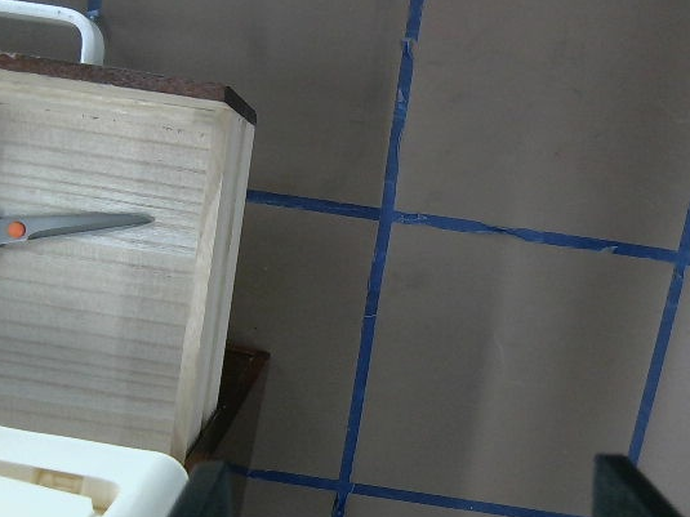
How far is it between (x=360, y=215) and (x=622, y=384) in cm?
25.9

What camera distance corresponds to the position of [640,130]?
17.71 inches

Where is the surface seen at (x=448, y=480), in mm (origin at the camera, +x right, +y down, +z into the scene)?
(89, 192, 514)

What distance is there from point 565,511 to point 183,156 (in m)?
0.430

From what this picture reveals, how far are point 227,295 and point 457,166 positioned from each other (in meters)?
0.208

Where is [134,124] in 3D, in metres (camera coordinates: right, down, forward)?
(-0.124, -0.079, 0.355)

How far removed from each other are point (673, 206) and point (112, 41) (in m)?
0.457

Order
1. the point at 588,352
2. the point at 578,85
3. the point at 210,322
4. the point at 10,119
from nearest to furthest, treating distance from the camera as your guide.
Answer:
the point at 210,322 < the point at 10,119 < the point at 578,85 < the point at 588,352

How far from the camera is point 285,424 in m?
0.515

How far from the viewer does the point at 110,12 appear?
1.515 feet

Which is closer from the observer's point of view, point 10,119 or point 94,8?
point 10,119

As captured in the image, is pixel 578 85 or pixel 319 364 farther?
pixel 319 364

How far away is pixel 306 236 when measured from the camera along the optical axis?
48.3 cm

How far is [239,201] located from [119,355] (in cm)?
12.5

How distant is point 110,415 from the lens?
392 millimetres

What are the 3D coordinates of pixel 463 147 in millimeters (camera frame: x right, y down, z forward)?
(93, -87, 462)

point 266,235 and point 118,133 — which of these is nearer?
point 118,133

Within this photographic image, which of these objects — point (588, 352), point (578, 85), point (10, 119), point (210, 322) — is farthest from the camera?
point (588, 352)

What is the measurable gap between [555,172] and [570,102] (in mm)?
54

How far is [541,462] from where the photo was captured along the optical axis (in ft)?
1.658

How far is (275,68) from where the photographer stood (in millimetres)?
461

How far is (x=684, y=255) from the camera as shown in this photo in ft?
1.525

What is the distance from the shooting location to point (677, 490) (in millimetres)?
502
